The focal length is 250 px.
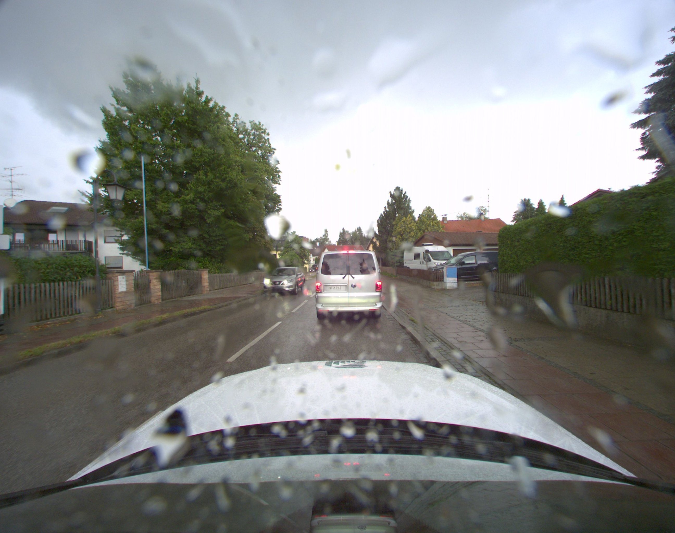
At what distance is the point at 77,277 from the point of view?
25.8ft

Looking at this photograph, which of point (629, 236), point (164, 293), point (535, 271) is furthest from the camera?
point (164, 293)

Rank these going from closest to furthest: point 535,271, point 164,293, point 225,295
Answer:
point 535,271
point 164,293
point 225,295

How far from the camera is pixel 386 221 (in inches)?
1277

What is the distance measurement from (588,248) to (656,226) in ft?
3.60

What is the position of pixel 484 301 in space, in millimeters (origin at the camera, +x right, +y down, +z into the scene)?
(4990, 1271, 8842)

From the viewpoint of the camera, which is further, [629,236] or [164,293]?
[164,293]

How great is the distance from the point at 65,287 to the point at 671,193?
1343cm

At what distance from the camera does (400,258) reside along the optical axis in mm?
25938

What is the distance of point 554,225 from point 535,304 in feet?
6.20

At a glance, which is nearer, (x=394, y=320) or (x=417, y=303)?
(x=394, y=320)

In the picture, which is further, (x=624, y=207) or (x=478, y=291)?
(x=478, y=291)

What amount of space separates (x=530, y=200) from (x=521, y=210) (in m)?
2.63

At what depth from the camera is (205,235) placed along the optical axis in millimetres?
15025

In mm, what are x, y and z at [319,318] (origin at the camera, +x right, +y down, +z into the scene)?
(-582, 1382, 6583)

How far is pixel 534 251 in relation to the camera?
6.29 meters

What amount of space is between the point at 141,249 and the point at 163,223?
187 centimetres

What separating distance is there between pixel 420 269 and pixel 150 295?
14.7 meters

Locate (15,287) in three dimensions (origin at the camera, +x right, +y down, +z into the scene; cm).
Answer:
(-779, 52, 601)

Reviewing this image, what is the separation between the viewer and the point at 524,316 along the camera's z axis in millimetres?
6284

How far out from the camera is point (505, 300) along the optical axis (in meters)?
7.37

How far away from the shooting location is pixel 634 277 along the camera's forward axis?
13.3 feet

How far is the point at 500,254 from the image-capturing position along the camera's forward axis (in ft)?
26.8
